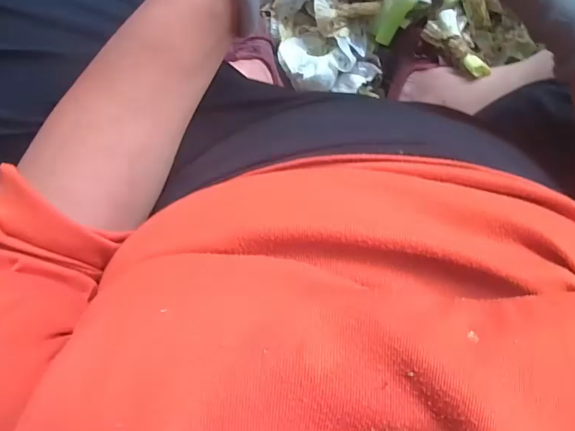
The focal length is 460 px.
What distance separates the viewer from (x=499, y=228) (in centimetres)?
17.8

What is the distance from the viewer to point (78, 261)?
8.89 inches

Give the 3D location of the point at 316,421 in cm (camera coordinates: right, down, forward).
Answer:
(0.8, 5.9, 12.4)

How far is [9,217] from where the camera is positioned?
21.2 centimetres

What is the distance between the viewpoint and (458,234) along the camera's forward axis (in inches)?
6.81

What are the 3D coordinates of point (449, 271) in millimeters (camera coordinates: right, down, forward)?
(57, 21, 157)

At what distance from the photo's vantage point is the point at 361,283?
0.150 meters

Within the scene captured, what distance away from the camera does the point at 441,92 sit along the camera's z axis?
0.450 meters

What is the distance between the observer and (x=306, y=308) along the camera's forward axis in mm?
139

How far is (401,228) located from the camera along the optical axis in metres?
0.173

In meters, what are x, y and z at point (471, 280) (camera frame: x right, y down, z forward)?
(0.065, 0.024, 0.155)

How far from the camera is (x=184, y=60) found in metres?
0.225
